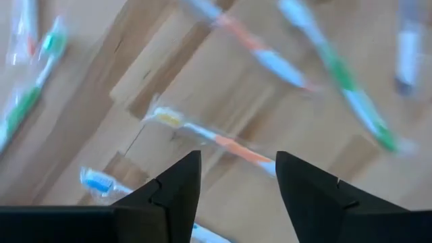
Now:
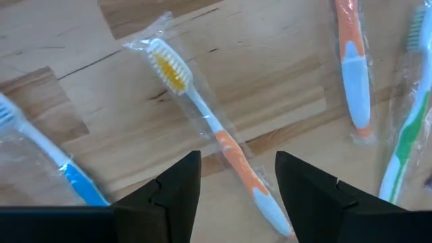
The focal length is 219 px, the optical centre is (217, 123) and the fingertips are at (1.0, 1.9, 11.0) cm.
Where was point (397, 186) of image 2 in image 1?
[376, 117]
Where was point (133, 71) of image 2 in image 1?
[154, 130]
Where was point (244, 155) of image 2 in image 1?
[241, 145]
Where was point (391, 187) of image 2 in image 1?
[372, 122]
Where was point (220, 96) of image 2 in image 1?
[205, 117]
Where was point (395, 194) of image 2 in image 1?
[380, 125]
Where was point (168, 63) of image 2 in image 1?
[166, 115]
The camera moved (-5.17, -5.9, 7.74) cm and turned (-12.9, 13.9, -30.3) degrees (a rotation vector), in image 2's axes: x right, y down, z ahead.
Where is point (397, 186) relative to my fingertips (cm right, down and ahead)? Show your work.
Same point in image 1: (376, 117)
Lens distortion: small
Without the rotation = (376, 117) rotated by (12.9, -13.9, 30.3) degrees = (303, 131)
Parallax in x = 303 - 397 = -94 px
Pixels from centre = 303 - 217 = 86 px
Depth = (focal length * move right - pixels from centre * move ahead) / parallax = (219 * (-5.17) - 86 * 7.74) / (-94) = (-1132.23 - 665.64) / (-94) = -1797.87 / (-94) = 19.1 cm
Right of the camera ~ 15.9 cm
Down from the camera ~ 5.6 cm
Offset = (right, down, depth) - fingertips = (15.9, 5.6, 19.1) - (1.0, 1.9, 11.0) = (14.9, 3.7, 8.1) cm
Between the fingers? no
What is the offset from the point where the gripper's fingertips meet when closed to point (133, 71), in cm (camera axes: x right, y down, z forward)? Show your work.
Same point in image 1: (154, 130)
Lens distortion: small
Without the rotation = (154, 130) rotated by (12.9, -13.9, 30.3) degrees = (110, 27)
Parallax in y = 27 - 71 = -44 px
Pixels from centre = 27 - 123 = -96 px
Depth = (focal length * move down - pixels from centre * move ahead) / parallax = (219 * (-5.9) - (-96) * 7.74) / (-44) = (-1292.1 - (-743.04)) / (-44) = -549.06 / (-44) = 12.5 cm
Right of the camera = (x - centre x) * depth / focal length = (133 - 217) * 12.5 / 219 = -4.8 cm
Down from the camera = (y - centre y) * depth / focal length = (71 - 123) * 12.5 / 219 = -3.0 cm
Offset = (right, down, depth) - fingertips = (-4.8, -3.0, 12.5) - (1.0, 1.9, 11.0) = (-5.8, -4.9, 1.5) cm
Between the fingers? no
